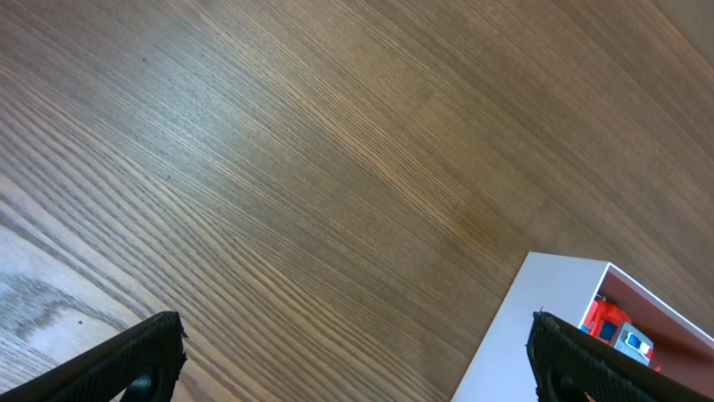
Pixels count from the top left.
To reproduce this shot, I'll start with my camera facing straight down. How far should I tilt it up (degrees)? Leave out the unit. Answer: 14
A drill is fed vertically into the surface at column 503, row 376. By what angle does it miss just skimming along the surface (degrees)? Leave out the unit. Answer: 2
